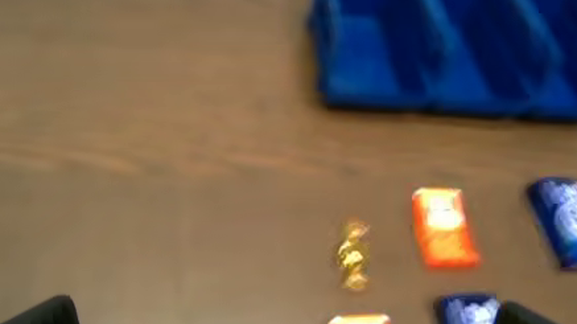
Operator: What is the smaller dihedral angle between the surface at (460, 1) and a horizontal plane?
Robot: Around 84 degrees
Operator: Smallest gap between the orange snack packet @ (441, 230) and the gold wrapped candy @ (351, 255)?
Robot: Around 3.9 centimeters
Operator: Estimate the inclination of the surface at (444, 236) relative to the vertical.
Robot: Around 88 degrees
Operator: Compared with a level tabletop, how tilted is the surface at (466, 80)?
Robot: Around 3 degrees
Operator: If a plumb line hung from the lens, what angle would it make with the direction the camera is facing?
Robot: Around 38 degrees
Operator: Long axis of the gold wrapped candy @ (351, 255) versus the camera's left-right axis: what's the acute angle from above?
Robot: Around 82 degrees
